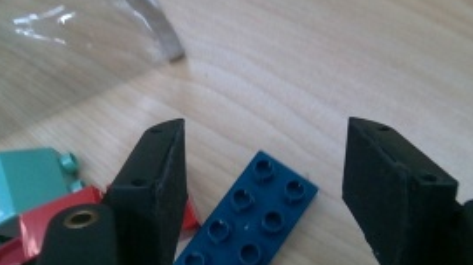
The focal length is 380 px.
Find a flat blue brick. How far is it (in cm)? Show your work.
Pixel: (246, 231)
Edge pixels: (213, 209), (275, 254)
Apparent size = √((275 − 213)² + (254 − 209)²) = 77 px
Actual size ≈ 3.2 cm
Distance from the camera = focal length × actual size / apparent size = 380 × 3.2 / 77 = 15.8 cm
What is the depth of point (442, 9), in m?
0.205
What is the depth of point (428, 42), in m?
0.197
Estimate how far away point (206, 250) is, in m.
0.156
